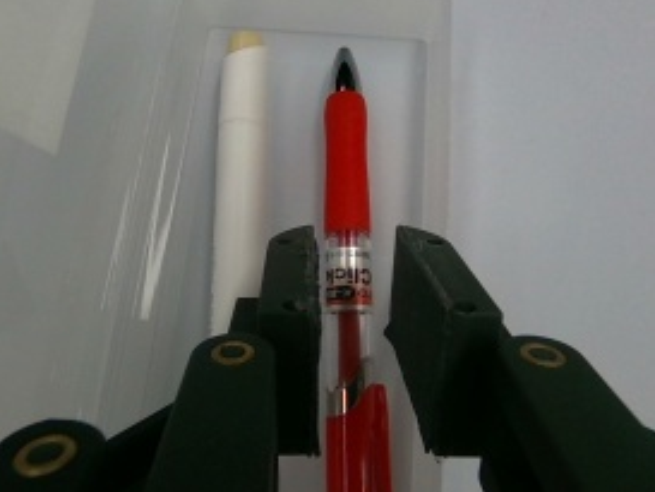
The camera is separated from the red click pen at <346, 176> by 11.9 cm.
The vector from the point at <495, 282> to the white stick at <238, 176> has a length of 7.2 cm.
The point at <375, 210> and the red click pen at <346, 176> are 2.6 cm apart.
The scene depth at the white stick at <238, 176> is 13.1 cm.
